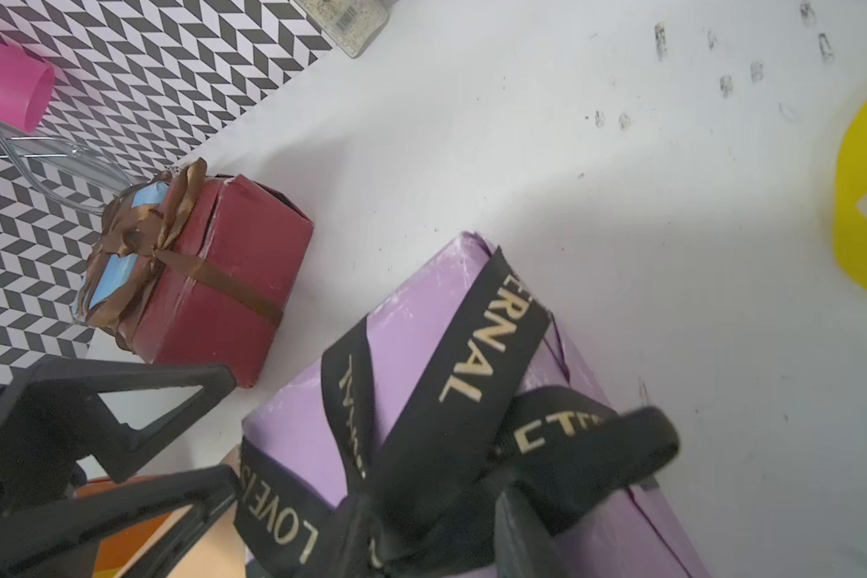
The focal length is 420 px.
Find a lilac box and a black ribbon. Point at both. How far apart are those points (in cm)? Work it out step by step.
Lilac box: at (633, 565), depth ~ 8.8 cm
Black ribbon: at (476, 440), depth ~ 10.2 cm
Offset in the image plane ~ 3.6 cm
Depth offset = 10.2 - 8.8 = 1.4 cm
Distance = sqrt(offset in the image plane**2 + depth offset**2) = sqrt(3.6**2 + 1.4**2) = 3.9 cm
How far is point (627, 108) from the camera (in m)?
0.207
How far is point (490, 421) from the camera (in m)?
0.104
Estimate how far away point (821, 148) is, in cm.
15.3
